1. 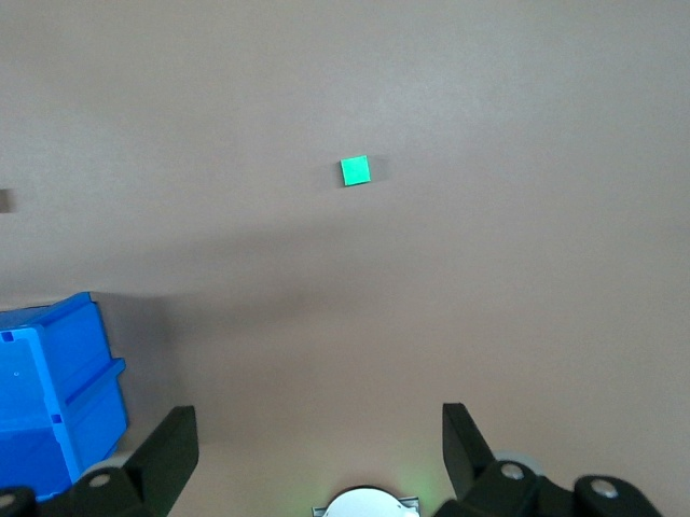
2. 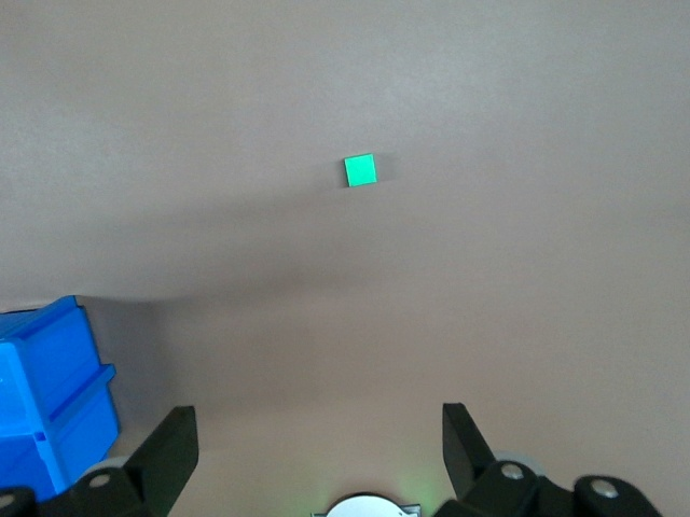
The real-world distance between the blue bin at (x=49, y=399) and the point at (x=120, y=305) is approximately fifteen centimetres.
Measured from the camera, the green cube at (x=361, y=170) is fifty-two centimetres away.
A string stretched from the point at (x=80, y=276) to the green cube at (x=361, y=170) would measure forty-three centimetres.
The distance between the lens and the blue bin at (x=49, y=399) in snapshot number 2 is fifty-two centimetres.
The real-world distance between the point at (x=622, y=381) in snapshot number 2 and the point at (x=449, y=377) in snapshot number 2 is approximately twenty-seven centimetres.
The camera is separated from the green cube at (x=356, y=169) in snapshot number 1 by fifty-seven centimetres.
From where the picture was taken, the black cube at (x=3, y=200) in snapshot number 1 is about sixty-one centimetres away.
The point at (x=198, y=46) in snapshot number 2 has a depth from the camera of fifty-one centimetres.
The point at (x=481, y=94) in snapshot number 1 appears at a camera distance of fifty-seven centimetres.
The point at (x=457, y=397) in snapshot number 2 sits sixty-five centimetres from the camera.
